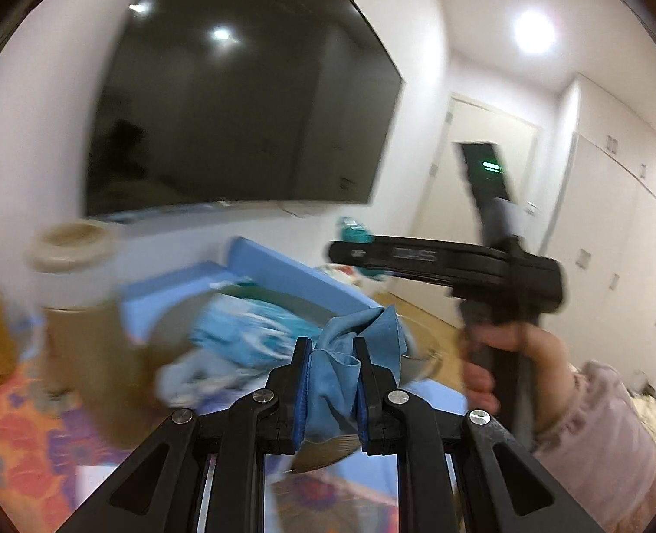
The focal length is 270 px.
Q: Range to the spot at pixel 535,275, in cm? Roughly is fine.
A: 11 cm
Q: Quick one: the spot at pixel 151,251 nearer the lens than the spot at pixel 275,247?
A: yes
Q: Tell me the distance from the camera to the spot at pixel 152,149. I need it in cm. Roughly is fine.
A: 25 cm
Q: i need the depth for the spot at pixel 204,202
I need it in cm. Roughly is fine.
A: 37 cm
Q: I need to know which is nearer the camera, the spot at pixel 337,359 or the spot at pixel 329,487.
A: the spot at pixel 337,359
